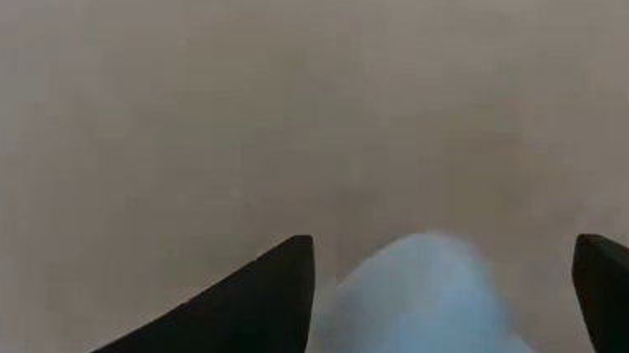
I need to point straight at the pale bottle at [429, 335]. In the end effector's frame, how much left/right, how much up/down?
It's 0.1cm to the left and 2.8cm down in the gripper's frame.

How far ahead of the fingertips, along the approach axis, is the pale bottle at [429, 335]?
Looks like 1.1cm.

